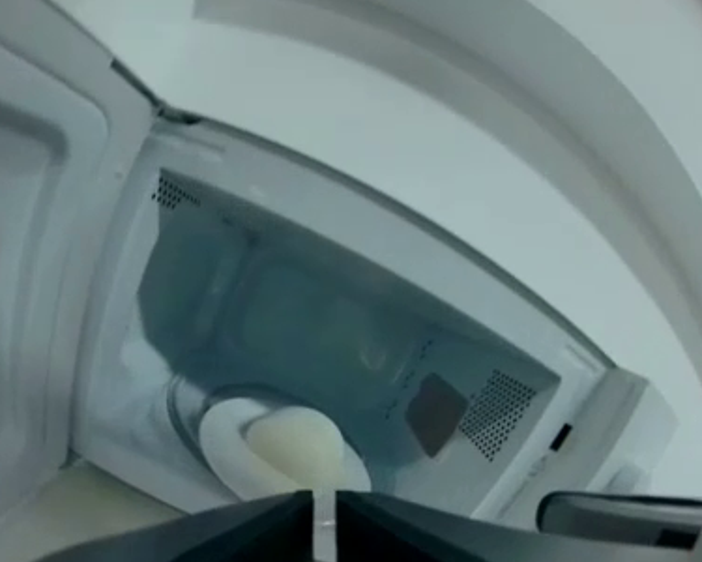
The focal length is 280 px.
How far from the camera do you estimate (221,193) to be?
145 millimetres

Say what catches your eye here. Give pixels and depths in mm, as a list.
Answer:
- white plate [229, 435]: 183 mm

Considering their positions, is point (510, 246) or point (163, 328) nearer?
point (510, 246)

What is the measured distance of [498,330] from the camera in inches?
6.05

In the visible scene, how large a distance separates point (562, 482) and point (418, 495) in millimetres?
118

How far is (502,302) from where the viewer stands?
0.502 ft

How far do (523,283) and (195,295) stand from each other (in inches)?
12.50

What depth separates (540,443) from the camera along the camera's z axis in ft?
0.513

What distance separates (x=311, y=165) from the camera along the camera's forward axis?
0.143 metres

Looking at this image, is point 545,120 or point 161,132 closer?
point 161,132

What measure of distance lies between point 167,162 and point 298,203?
0.076 m

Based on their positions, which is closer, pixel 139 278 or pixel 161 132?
pixel 161 132

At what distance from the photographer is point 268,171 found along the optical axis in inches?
5.57

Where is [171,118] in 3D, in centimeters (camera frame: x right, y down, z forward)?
(-9.4, -9.3, 13.4)

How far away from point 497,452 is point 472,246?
5.82 inches

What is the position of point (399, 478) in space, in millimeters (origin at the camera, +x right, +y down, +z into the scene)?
(50, 188, 227)

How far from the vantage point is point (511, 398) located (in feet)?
0.610

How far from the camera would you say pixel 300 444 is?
0.189 meters
